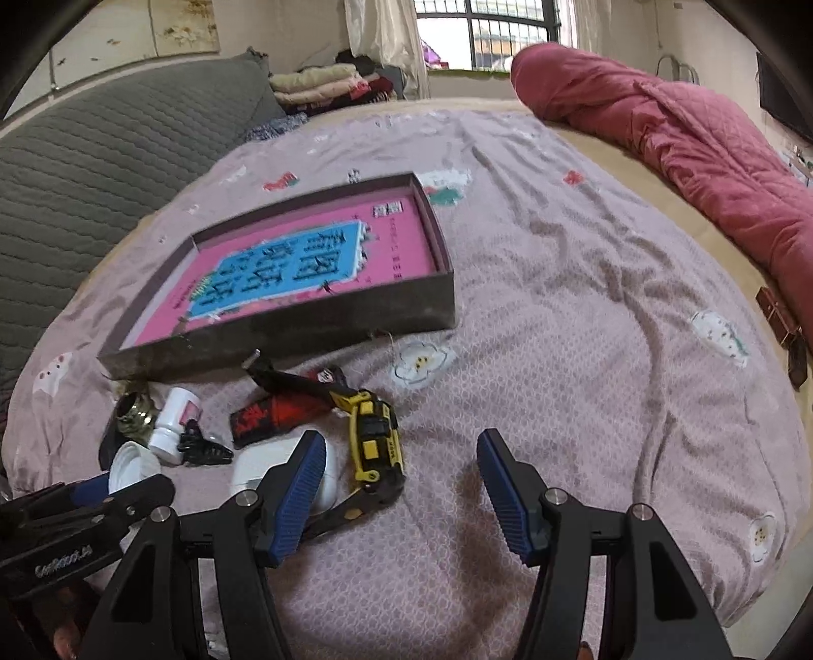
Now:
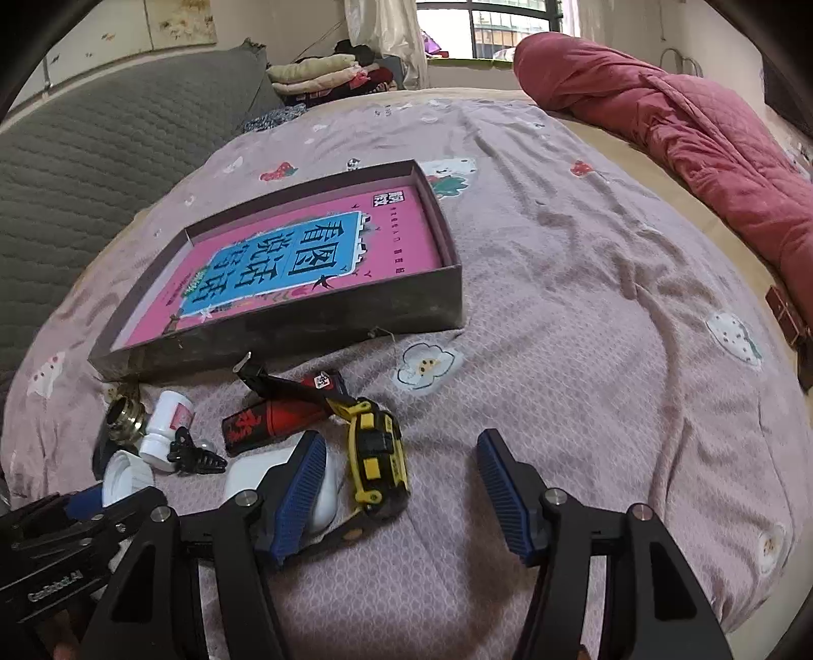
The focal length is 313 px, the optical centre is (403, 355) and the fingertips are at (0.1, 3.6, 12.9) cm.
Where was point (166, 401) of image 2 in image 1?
[175, 397]
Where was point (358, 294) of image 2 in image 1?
[359, 298]
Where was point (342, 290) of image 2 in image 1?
[343, 294]
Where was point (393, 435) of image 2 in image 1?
[390, 422]
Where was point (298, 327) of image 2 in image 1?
[302, 327]
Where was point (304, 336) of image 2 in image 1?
[308, 336]
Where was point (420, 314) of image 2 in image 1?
[416, 315]
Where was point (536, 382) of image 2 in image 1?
[523, 376]
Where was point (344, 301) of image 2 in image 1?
[345, 304]
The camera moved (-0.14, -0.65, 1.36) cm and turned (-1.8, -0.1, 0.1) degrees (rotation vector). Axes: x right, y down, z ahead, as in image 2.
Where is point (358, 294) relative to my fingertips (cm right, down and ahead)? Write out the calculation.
Same point in image 1: (359, 298)
Lens distortion: small
Corrected for the turn = (359, 298) rotated by (1.8, 0.1, -0.1) degrees = (359, 288)
Parallax in y = 288 - 294 = -6 px, too small to triangulate
Depth: about 14.4 cm
Right of the camera = (x - centre x) * depth / focal length = (358 - 403) * 14.4 / 313 = -2.1 cm
Down from the camera = (y - centre y) * depth / focal length = (294 - 355) * 14.4 / 313 = -2.8 cm
Offset = (right, down, depth) - fingertips = (-2.1, -2.8, 14.4) - (0.1, 3.6, 12.9) = (-2.2, -6.4, 1.5) cm
Between the fingers? no
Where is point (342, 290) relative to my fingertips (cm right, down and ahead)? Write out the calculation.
Same point in image 1: (343, 294)
Lens distortion: small
Corrected for the turn = (343, 294) rotated by (1.8, 0.1, -0.1) degrees = (343, 284)
Parallax in y = 284 - 290 = -6 px, too small to triangulate
Depth: about 14.1 cm
Right of the camera = (x - centre x) * depth / focal length = (342 - 403) * 14.1 / 313 = -2.7 cm
Down from the camera = (y - centre y) * depth / focal length = (290 - 355) * 14.1 / 313 = -2.9 cm
Offset = (right, down, depth) - fingertips = (-2.7, -2.9, 14.1) - (0.1, 3.6, 12.9) = (-2.8, -6.5, 1.2) cm
Between the fingers? no
